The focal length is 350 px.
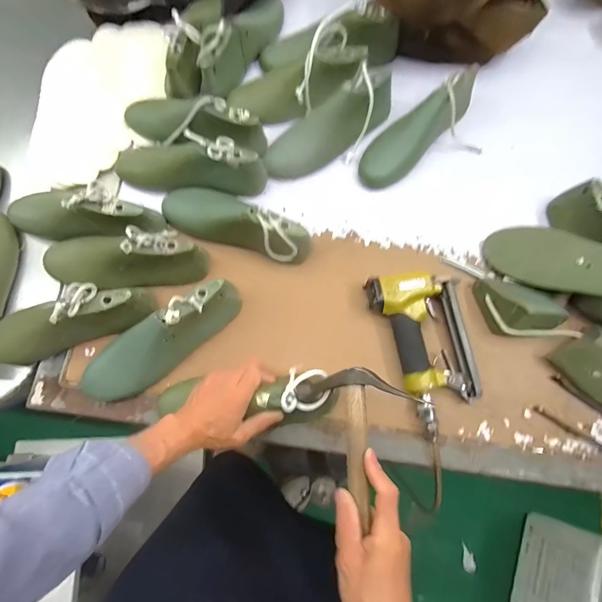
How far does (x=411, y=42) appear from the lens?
620 mm

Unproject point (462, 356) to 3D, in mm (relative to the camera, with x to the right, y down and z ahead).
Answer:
(231, 80, 506)

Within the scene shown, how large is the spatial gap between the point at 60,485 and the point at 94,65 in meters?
0.681

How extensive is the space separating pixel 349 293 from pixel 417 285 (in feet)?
0.330

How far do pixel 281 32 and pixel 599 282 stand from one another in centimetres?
68.7

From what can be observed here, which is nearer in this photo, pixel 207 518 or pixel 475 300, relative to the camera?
pixel 475 300

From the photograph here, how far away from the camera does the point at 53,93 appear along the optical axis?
0.605 metres

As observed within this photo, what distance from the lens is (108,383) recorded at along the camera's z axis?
1.639ft

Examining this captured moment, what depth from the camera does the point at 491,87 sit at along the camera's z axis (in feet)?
2.239

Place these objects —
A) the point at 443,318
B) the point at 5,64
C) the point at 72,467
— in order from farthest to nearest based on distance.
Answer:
1. the point at 5,64
2. the point at 443,318
3. the point at 72,467

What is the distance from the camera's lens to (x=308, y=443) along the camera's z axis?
0.498 m

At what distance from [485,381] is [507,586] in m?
1.000

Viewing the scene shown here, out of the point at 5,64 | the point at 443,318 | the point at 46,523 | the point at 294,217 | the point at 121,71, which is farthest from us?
the point at 5,64

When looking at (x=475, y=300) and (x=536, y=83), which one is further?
(x=536, y=83)

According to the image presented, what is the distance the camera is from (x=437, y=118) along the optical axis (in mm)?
555

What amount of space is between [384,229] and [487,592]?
1.207 metres

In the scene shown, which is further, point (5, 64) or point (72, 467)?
point (5, 64)

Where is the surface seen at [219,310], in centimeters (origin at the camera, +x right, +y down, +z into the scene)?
(-11.8, 1.4, 51.0)

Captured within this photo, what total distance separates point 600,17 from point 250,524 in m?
1.137

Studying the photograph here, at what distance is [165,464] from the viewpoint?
0.388 metres

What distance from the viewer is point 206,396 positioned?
0.444 m

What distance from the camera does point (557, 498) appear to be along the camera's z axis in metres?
1.026

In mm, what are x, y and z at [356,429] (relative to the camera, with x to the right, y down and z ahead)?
(58, 133, 367)
